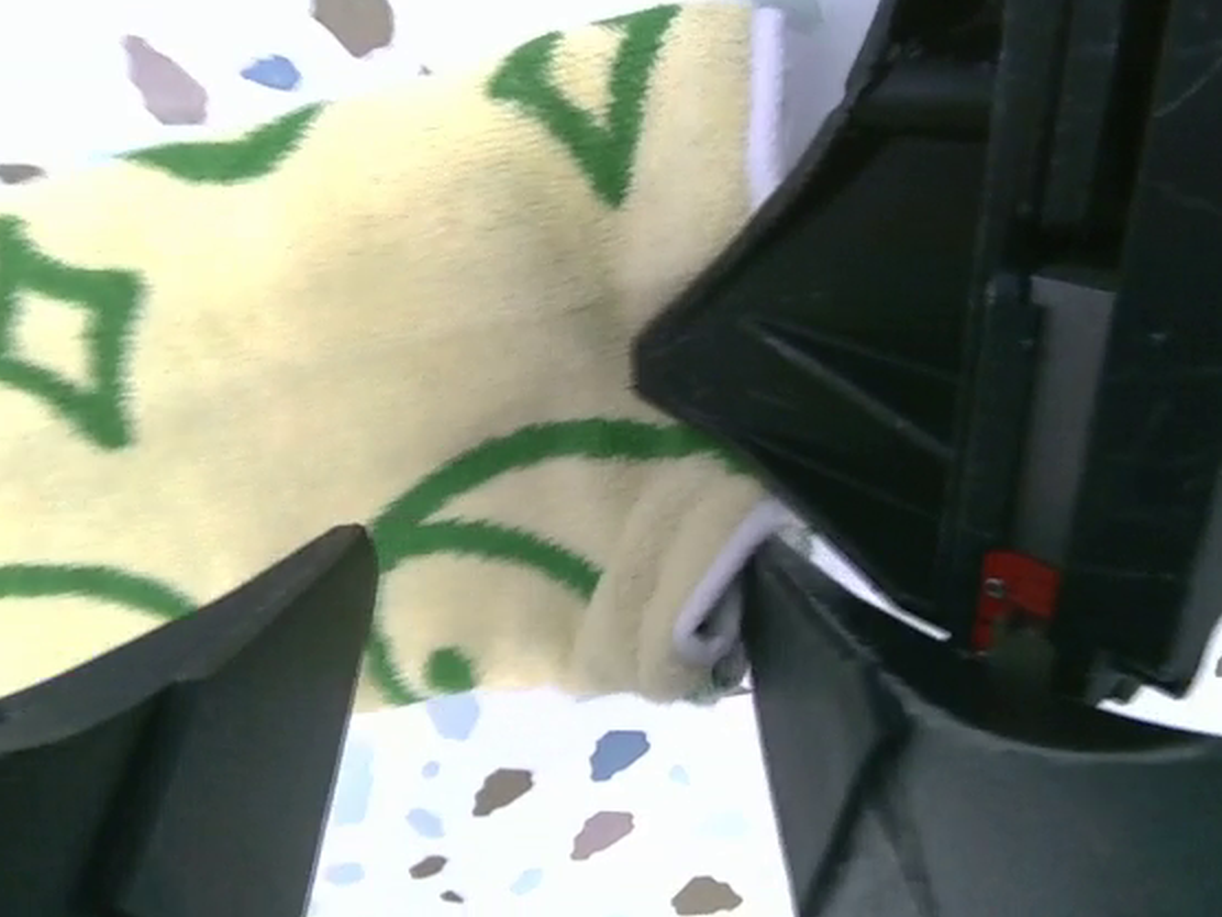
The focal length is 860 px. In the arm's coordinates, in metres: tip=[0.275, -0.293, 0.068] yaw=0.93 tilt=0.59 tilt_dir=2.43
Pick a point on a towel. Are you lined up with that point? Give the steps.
Towel: pixel (172, 361)
Where the gripper would land: (550, 482)
Offset right in the picture ≈ -0.072 m
Offset up in the picture ≈ 0.026 m
Picture right, in the arm's axes = (cos(yaw), sin(yaw)) = (cos(0.93), sin(0.93)) = (0.598, 0.802)
Picture up, in the arm's axes = (-sin(yaw), cos(yaw)) = (-0.802, 0.598)
Move = offset right * picture right + offset up * picture up = -0.072 * (0.598, 0.802) + 0.026 * (-0.802, 0.598) = (-0.064, -0.042) m
Target = tip + move = (0.275, -0.293) + (-0.064, -0.042) = (0.211, -0.335) m
Distance to move = sqrt((-0.064)^2 + (-0.042)^2) = 0.077 m
Lined up (within 0.02 m)? 0.077 >= 0.02, so no
